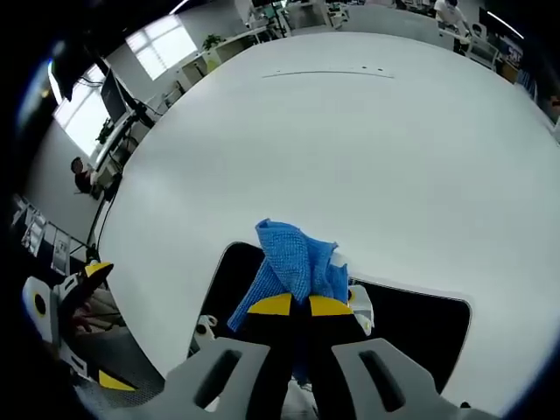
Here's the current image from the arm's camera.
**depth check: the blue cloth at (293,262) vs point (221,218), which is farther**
point (221,218)

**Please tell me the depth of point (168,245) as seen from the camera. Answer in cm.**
20.0

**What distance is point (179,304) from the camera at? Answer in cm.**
15.9

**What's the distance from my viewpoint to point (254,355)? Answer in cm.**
5.1

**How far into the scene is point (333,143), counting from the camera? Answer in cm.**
19.5

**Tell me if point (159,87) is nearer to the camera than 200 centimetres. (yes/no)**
no

